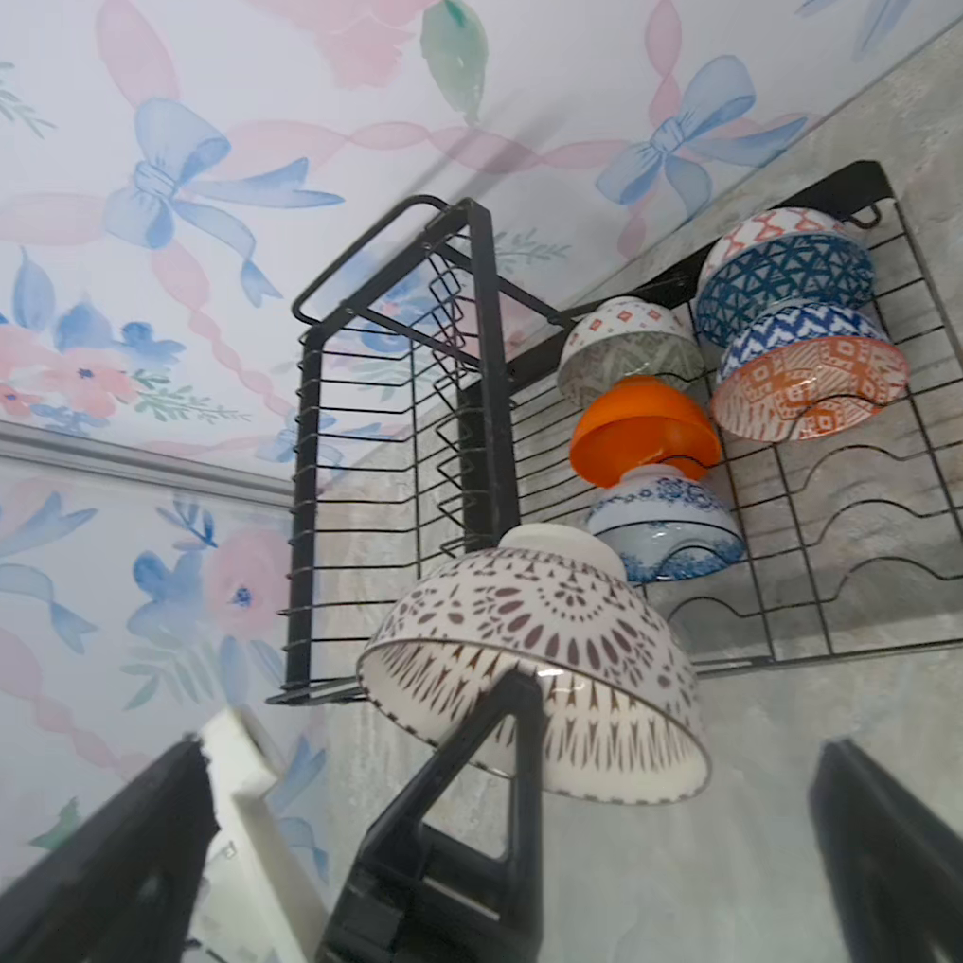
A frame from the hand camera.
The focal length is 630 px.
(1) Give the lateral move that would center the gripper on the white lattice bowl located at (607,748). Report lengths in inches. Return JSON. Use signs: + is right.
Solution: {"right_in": 1.5}
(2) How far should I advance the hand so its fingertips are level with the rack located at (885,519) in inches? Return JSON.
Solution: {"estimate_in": 11.0}
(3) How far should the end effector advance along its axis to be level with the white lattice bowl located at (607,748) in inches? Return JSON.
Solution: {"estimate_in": 4.0}
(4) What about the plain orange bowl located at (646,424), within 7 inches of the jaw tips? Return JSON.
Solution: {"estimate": false}
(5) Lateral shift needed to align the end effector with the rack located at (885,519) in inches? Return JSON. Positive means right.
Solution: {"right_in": 9.8}
